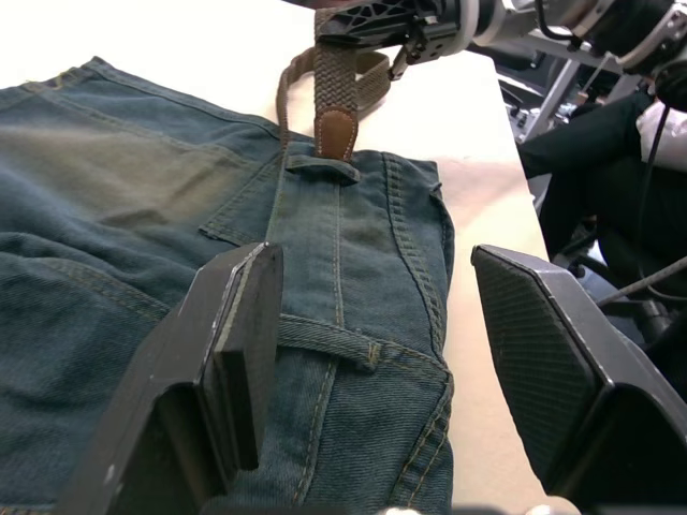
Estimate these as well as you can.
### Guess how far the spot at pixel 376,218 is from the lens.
29.5 cm

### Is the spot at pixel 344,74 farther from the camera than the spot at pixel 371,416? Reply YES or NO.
YES

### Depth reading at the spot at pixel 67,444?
16.3 cm

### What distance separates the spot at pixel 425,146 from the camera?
43.4 cm

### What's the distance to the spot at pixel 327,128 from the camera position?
30.5 cm

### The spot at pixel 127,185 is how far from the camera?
28.5 cm

